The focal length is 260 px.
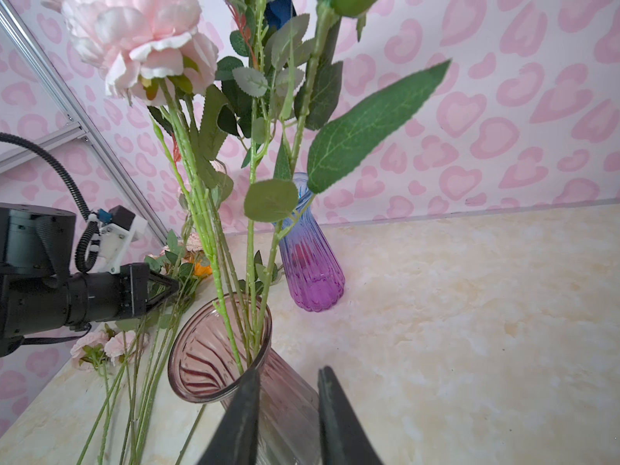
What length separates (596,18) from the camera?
1.278 ft

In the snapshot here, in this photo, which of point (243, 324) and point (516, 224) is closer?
point (243, 324)

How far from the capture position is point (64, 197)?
0.64 m

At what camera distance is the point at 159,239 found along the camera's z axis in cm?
88.8

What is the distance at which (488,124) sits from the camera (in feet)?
1.61

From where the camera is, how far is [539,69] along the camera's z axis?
432 millimetres

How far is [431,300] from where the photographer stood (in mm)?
438

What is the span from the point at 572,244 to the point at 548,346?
19.2 centimetres

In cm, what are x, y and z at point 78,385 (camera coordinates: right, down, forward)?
(-48.5, 29.8, 49.6)

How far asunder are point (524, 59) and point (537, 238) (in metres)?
0.27

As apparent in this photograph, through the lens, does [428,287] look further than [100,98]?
No

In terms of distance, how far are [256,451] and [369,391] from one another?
0.33 meters

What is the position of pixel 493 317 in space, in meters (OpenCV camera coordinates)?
(0.257, 0.112, 0.394)

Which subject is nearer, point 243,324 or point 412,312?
point 243,324

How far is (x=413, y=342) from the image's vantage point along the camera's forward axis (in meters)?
0.40

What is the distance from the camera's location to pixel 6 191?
1.759ft

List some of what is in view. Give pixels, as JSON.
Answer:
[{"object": "smoky pink glass vase", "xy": [216, 353]}, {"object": "purple-blue glass vase", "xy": [309, 273]}]

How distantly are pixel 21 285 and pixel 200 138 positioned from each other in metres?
0.22
